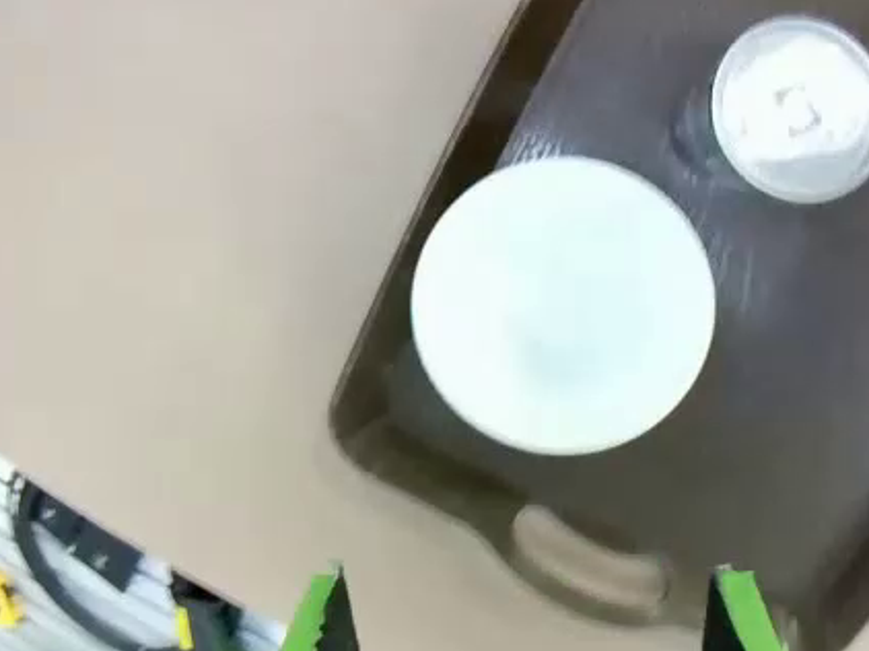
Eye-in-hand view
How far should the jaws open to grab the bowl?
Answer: 0.115 metres
